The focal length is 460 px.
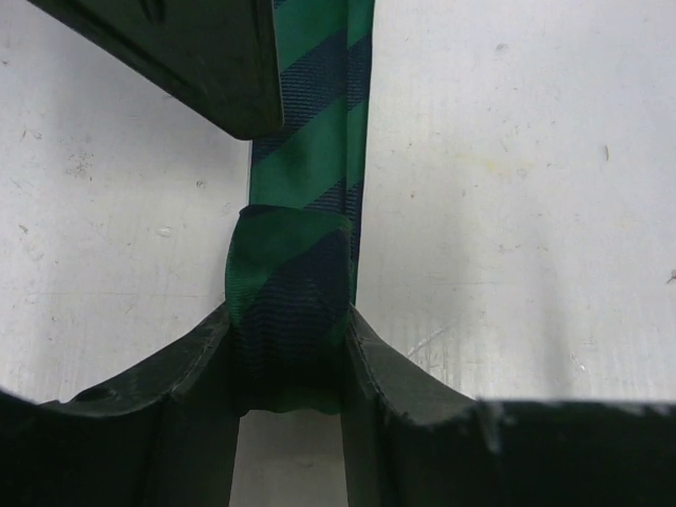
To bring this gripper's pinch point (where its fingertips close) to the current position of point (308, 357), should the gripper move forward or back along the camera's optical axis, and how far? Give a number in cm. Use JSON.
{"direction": "back", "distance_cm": 3.5}

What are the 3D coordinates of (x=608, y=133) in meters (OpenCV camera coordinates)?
(0.102, -0.045, 0.180)

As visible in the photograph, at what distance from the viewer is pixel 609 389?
155 millimetres

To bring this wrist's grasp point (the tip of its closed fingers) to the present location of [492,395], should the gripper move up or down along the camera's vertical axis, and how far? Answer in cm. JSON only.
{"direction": "down", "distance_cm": 2.8}

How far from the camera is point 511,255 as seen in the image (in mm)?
164

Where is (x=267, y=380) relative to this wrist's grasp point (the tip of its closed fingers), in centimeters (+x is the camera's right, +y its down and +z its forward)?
(-0.3, 1.4, -3.1)

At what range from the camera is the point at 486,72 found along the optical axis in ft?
0.600

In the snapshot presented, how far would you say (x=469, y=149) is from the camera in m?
0.174

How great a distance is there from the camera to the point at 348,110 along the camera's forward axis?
0.549ft

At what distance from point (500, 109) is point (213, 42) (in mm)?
122

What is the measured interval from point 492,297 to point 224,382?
3.81 inches

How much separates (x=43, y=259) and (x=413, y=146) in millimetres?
138

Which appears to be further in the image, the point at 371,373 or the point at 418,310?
the point at 418,310

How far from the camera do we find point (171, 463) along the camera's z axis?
68 mm

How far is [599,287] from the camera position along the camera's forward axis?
6.45 inches

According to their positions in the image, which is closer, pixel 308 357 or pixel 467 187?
pixel 308 357

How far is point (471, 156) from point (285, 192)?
7.1 centimetres

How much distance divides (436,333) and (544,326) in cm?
3.7

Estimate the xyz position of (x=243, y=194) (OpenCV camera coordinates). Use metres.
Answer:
(-0.034, -0.021, 0.163)

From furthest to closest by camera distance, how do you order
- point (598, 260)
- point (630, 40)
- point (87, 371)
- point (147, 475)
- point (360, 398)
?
point (630, 40) → point (598, 260) → point (87, 371) → point (360, 398) → point (147, 475)

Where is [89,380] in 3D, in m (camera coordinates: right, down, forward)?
(-0.081, 0.042, 0.143)

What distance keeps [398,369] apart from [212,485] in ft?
0.159

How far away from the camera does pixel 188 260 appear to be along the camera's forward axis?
15.5cm

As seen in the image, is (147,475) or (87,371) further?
(87,371)

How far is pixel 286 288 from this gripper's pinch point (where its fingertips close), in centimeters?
3.8

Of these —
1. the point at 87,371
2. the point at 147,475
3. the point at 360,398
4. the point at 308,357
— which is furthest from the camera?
the point at 87,371

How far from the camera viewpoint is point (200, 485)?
0.085m
